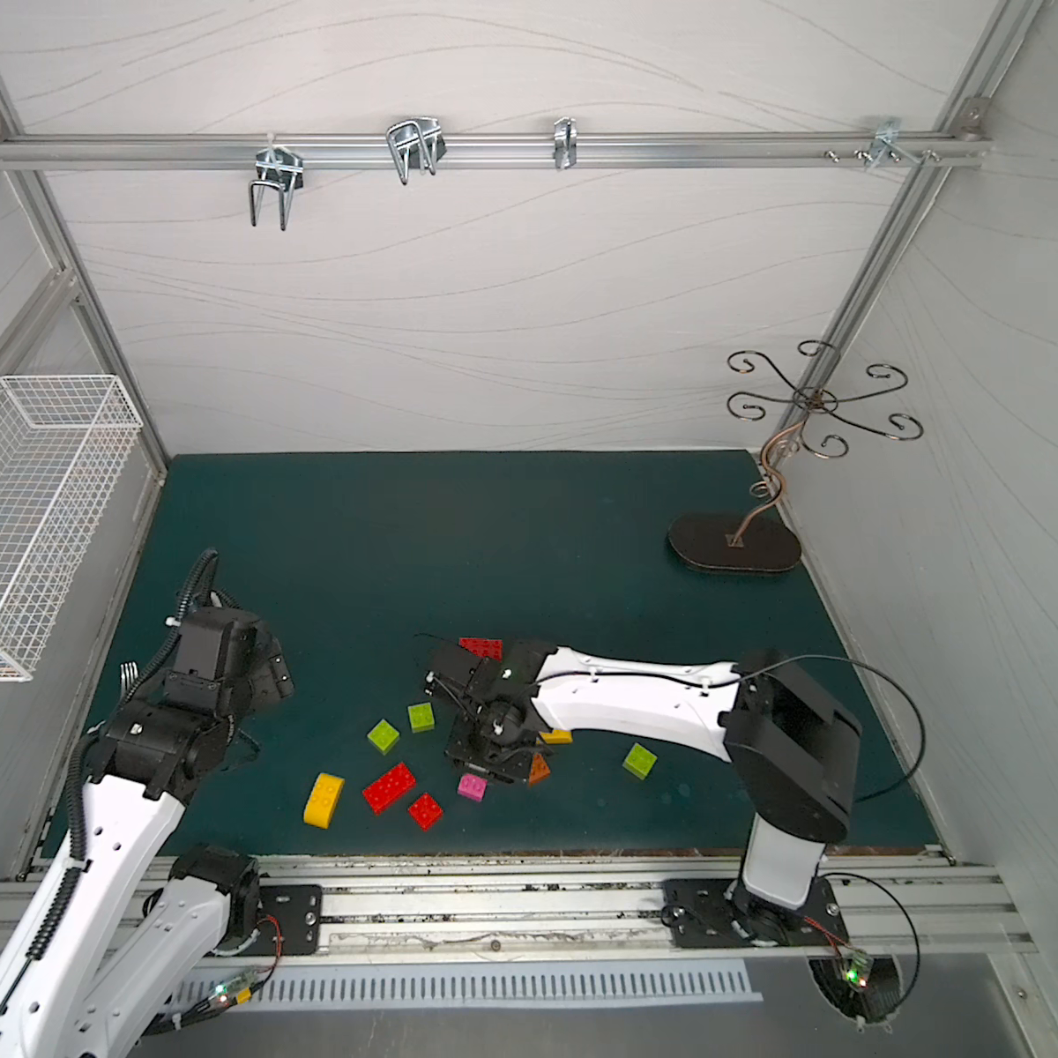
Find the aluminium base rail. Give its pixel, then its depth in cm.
(398, 908), 76.2 cm
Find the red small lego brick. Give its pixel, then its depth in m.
(426, 811), 0.813 m
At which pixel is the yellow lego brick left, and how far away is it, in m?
(327, 789), 0.832 m
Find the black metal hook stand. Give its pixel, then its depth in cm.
(711, 540), 110.0 cm
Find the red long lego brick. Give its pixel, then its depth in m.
(385, 793), 0.826 m
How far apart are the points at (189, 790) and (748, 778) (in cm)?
42.5
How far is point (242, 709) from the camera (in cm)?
61.1
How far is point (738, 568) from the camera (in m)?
1.068
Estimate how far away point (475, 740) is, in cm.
74.4
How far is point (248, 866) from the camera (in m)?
0.669
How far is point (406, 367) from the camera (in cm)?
112.3
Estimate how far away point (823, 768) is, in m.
0.478
